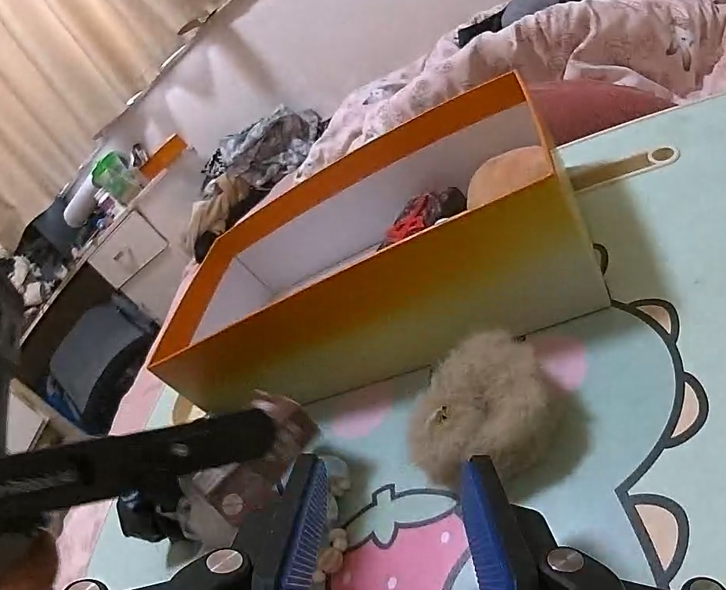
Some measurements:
Give the pixel coordinates of a beige fluffy scrunchie. Don't guess: give 'not visible' if it isn't shown.

(491,411)

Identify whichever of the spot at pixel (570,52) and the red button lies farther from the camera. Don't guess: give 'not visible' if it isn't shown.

not visible

